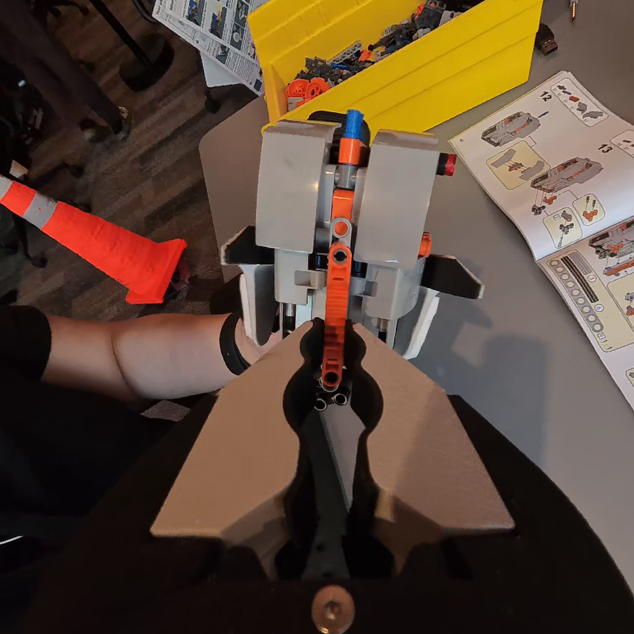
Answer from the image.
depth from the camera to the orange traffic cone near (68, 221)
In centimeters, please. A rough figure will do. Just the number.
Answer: 141
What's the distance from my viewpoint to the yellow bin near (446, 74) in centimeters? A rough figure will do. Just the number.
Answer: 38
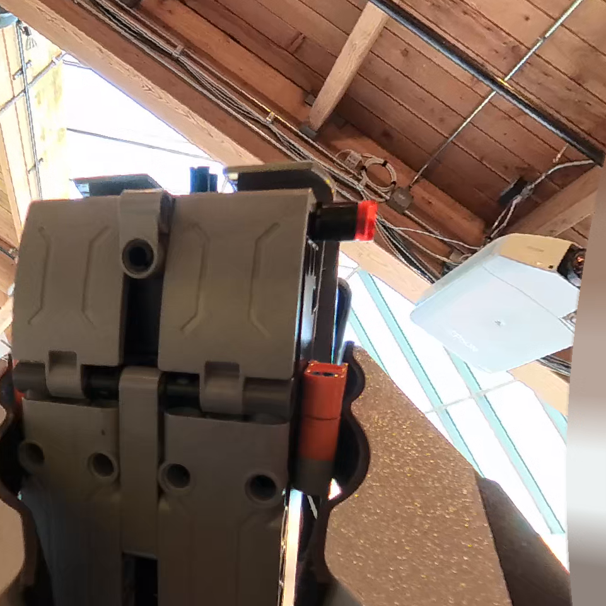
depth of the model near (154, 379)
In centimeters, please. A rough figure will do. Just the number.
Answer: 9
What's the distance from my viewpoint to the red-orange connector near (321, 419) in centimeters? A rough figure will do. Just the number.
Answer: 10
